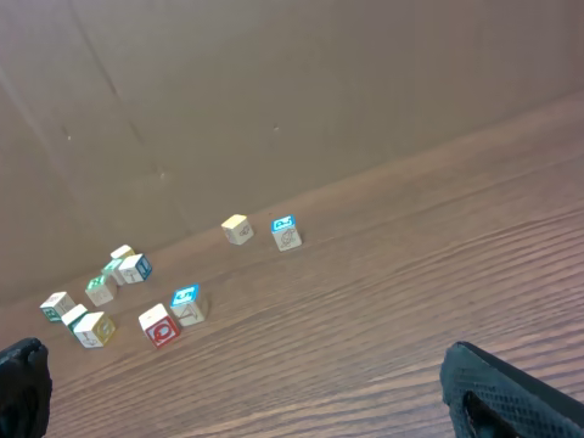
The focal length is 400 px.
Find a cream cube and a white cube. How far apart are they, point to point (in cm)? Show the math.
Cream cube: pixel (95, 329), depth ≈ 46.2 cm
White cube: pixel (285, 225), depth ≈ 48.4 cm
Gap in the image plane ≈ 25.5 cm
Depth gap = 48.4 − 46.2 = 2.2 cm
Total distance = √(gap in the image plane² + depth gap²) = √(25.5² + 2.2²) = 25.6 cm
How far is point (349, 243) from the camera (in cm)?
44.8
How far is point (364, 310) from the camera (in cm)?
35.1
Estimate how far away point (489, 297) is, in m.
0.308
